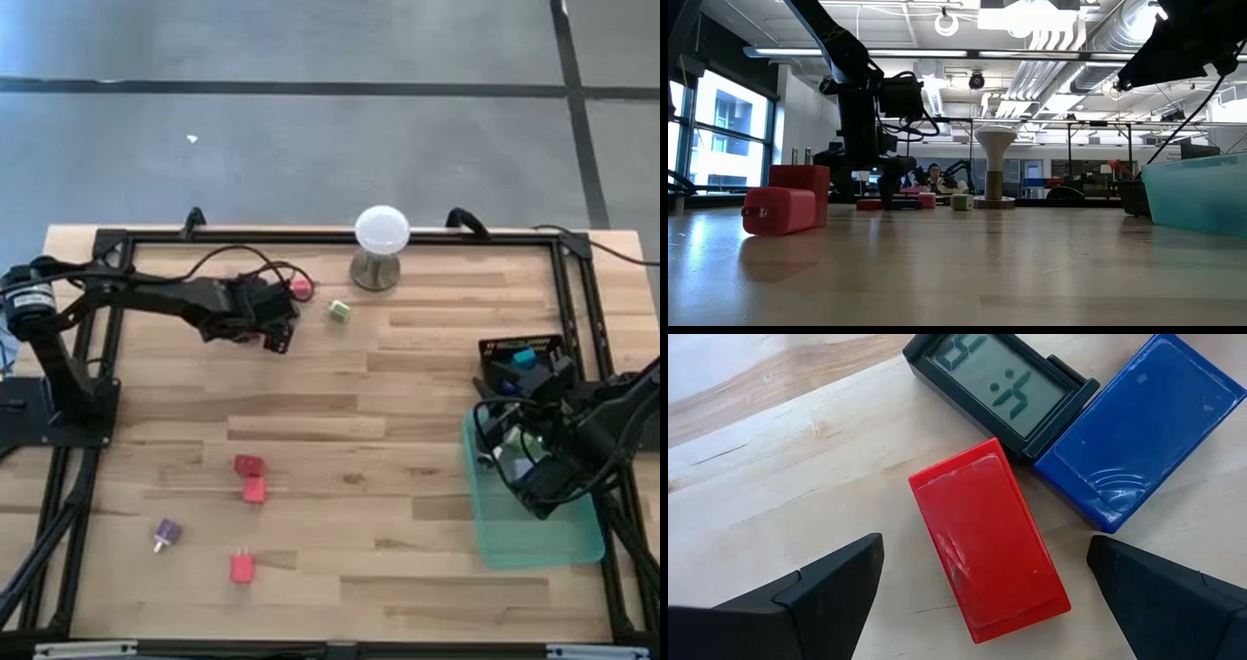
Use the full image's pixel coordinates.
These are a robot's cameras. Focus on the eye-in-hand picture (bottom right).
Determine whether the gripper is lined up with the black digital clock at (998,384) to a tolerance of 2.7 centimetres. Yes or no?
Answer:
no
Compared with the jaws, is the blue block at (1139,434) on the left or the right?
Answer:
right
